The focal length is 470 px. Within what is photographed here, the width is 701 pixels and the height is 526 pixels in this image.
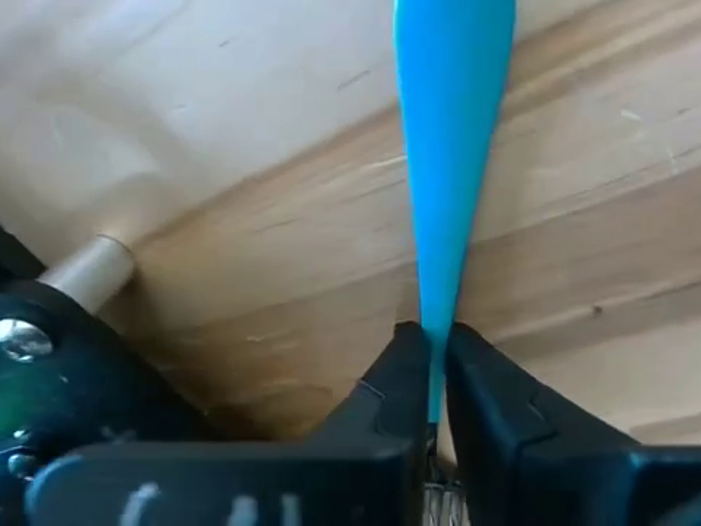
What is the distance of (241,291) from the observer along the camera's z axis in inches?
4.06

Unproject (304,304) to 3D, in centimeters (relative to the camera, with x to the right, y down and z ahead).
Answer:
(-1.0, 0.9, 10.3)

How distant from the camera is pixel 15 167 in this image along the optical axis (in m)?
0.093

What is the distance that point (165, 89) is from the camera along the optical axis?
79 millimetres

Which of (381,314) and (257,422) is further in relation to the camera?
(257,422)

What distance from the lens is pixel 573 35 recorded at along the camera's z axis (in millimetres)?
66

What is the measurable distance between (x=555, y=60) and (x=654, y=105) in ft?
0.060

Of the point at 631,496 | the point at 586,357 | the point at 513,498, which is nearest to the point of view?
the point at 631,496

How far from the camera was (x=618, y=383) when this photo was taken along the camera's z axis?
0.353 ft

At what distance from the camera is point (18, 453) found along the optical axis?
10.6cm

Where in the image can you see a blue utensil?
(453, 133)

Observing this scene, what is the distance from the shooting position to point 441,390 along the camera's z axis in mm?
103

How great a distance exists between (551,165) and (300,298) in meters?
0.057

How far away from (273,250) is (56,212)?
4.3cm

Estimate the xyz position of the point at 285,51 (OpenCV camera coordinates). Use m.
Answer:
(-0.010, -0.032, 0.074)

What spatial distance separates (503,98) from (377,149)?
0.022 m

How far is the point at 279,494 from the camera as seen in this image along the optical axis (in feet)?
0.119

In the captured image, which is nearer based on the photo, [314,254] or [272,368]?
[314,254]
